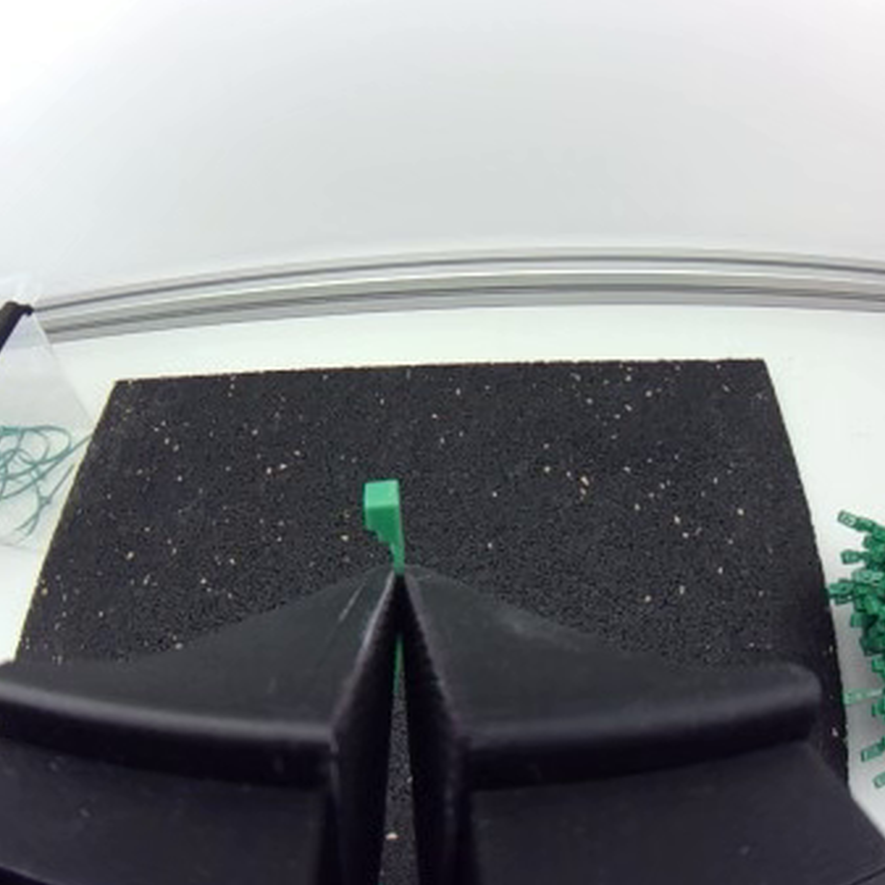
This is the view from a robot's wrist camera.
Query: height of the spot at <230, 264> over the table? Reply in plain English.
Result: The spot at <230, 264> is 39 mm above the table.
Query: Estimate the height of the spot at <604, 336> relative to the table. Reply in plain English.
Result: Measured up from the table, the spot at <604, 336> is at 0 mm.
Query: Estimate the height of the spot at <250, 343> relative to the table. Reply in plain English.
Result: The spot at <250, 343> is 0 mm above the table.
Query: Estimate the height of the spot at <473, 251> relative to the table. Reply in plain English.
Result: Relative to the table, the height of the spot at <473, 251> is 35 mm.
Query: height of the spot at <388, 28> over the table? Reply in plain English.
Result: Measured up from the table, the spot at <388, 28> is at 255 mm.
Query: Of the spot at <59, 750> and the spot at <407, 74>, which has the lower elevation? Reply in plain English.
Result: Of the spot at <59, 750> and the spot at <407, 74>, the spot at <407, 74> is lower.
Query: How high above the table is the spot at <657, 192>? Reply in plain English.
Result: Measured up from the table, the spot at <657, 192> is at 92 mm.
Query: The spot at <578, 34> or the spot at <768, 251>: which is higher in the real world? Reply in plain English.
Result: Of the spot at <578, 34> and the spot at <768, 251>, the spot at <578, 34> is higher.
